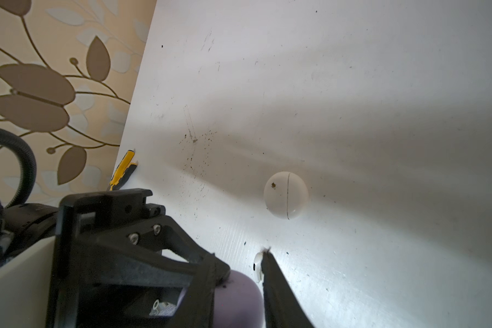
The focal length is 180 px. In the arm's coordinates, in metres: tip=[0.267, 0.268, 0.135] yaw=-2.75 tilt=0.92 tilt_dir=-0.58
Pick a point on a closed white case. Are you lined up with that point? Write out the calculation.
Closed white case: at (286, 195)
Where the gripper would land if lowered vertically: (308, 236)
Gap right in the picture ≈ -0.013 m
Gap up in the picture ≈ 0.039 m
Picture right, in the arm's axes = (cos(yaw), sin(yaw)) = (cos(-2.75), sin(-2.75)) = (-0.924, -0.382)
Picture up, in the arm's axes = (-sin(yaw), cos(yaw)) = (0.382, -0.924)
Move = gap right * picture right + gap up * picture up = -0.013 * (-0.924, -0.382) + 0.039 * (0.382, -0.924) = (0.027, -0.031) m
Target = tip + move = (0.267, 0.268) + (0.027, -0.031) = (0.294, 0.237) m
Distance to move = sqrt(0.027^2 + (-0.031)^2) = 0.041 m
Lined up (within 0.02 m)? 0.041 >= 0.02, so no
